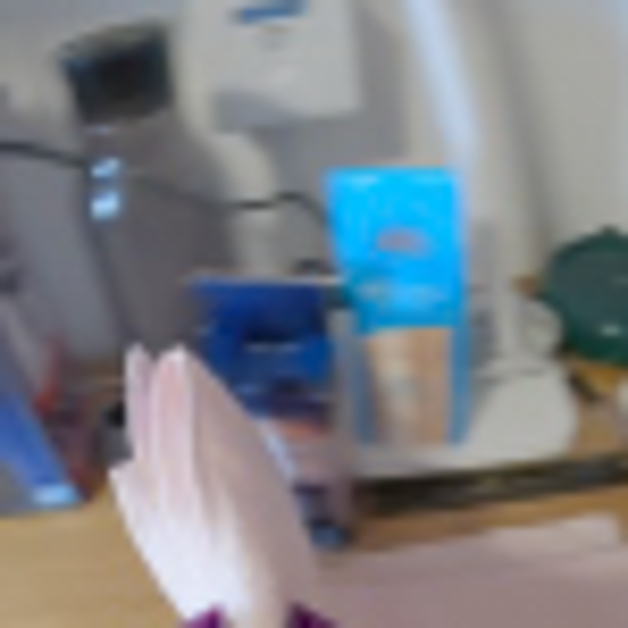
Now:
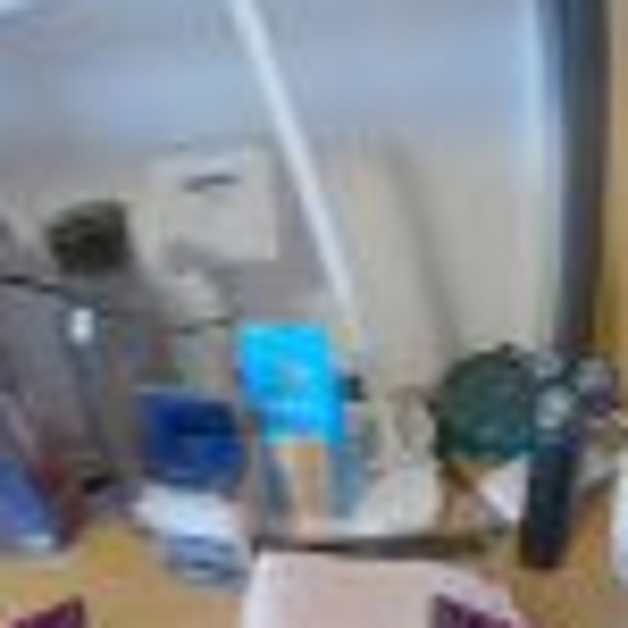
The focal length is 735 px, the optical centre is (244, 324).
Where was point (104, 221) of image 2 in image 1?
[140, 44]
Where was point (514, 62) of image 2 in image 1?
out of view
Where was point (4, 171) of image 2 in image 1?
out of view
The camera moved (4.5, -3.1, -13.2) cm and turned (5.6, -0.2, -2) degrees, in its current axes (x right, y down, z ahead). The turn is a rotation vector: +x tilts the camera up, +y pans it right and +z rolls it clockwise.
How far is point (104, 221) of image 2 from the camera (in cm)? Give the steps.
Match in image 1: (140, 44)
Lens distortion: too large to triangulate
Depth by eye ≈ 44.5 cm
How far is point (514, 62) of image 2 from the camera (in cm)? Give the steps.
Match in image 1: out of view, so can't triangulate
Depth by eye ≈ 55.0 cm
